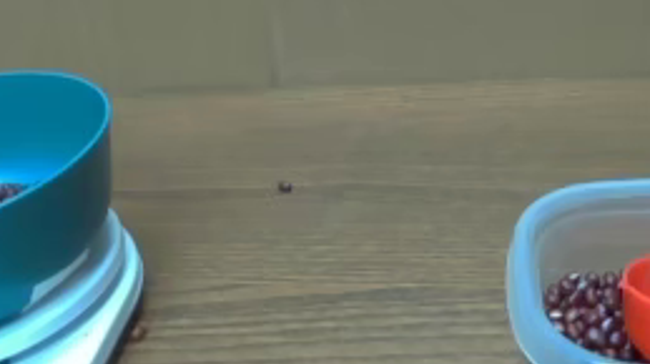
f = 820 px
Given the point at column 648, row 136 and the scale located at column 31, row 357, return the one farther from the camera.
The point at column 648, row 136.

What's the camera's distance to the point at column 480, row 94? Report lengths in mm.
596 mm.

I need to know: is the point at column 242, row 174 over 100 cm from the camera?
No.

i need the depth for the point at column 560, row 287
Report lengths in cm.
33.2 cm.

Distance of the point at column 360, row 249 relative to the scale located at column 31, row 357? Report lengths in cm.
17.3 cm.

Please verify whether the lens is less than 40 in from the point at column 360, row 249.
Yes.

